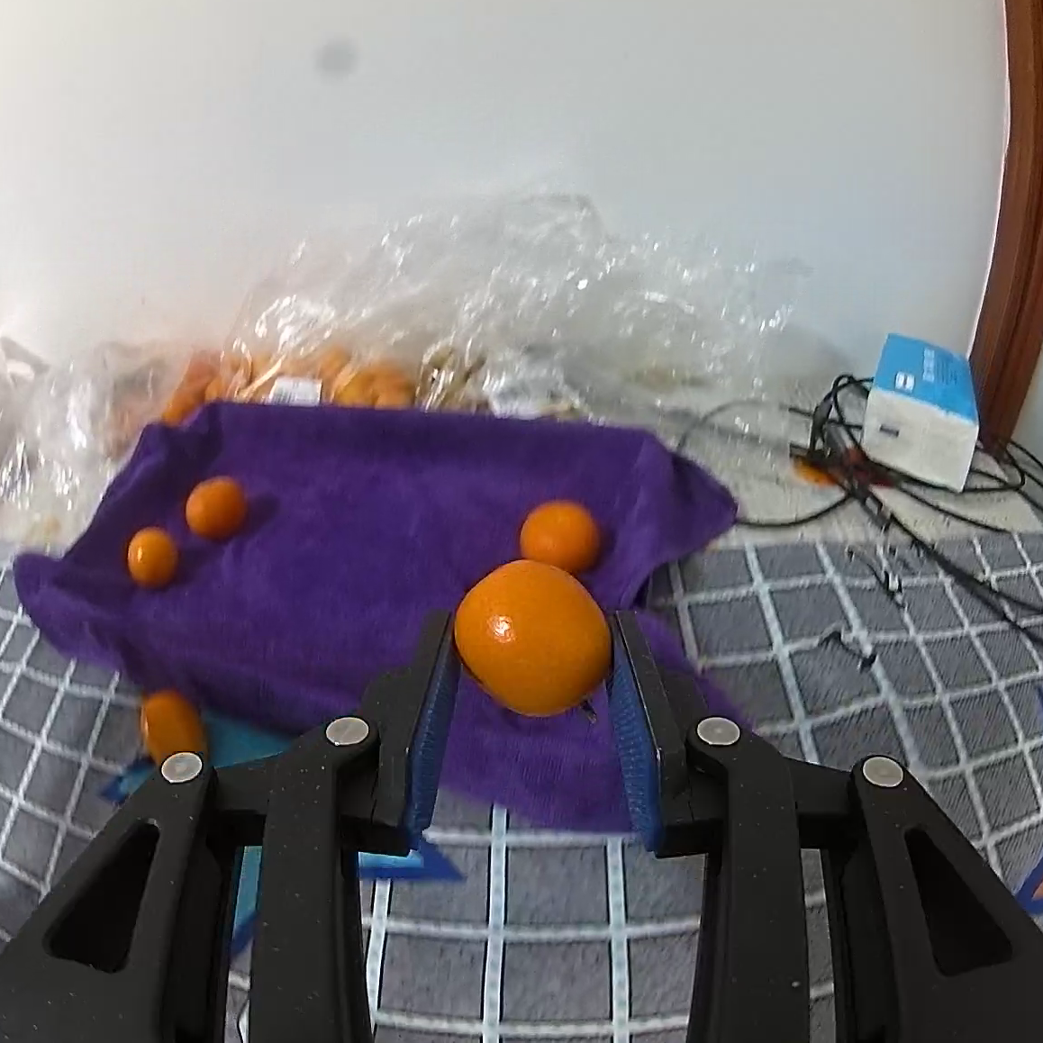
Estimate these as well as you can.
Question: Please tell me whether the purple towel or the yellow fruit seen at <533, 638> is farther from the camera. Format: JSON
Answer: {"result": "purple towel"}

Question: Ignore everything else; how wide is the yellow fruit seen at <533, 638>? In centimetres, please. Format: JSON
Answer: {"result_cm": 2.8}

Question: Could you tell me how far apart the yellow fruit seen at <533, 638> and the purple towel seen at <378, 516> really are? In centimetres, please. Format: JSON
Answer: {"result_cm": 23.6}

